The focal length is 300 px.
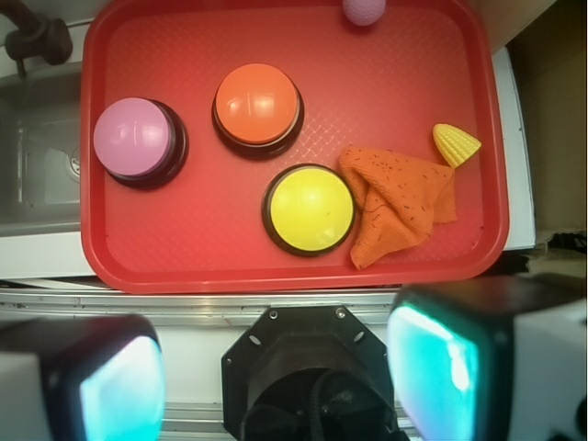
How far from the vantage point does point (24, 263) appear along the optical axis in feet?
0.95

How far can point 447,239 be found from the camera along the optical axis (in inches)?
11.57

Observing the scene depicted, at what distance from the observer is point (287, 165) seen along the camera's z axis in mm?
294

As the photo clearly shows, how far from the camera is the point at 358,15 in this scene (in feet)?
0.94

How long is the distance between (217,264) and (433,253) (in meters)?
0.21

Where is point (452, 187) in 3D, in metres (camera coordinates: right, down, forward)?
(0.169, -0.036, 0.289)

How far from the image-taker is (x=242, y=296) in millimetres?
289

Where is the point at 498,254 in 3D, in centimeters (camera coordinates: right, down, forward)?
(21.2, 2.8, 28.2)

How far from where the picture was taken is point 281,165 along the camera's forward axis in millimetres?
295

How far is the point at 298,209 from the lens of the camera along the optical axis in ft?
0.85

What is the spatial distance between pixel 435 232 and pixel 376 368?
0.14m

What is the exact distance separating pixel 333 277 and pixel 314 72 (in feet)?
0.66

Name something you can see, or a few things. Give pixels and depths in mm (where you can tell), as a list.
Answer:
- small yellow ridged corn-like toy [455, 143]: 274 mm
- orange cloth [397, 202]: 252 mm
- pink dimpled ball [364, 8]
- pink-purple button [134, 136]: 266 mm
- orange button [258, 103]: 267 mm
- red tray [185, 248]: 291 mm

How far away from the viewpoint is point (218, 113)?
0.27m

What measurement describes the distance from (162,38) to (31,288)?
11.34 inches
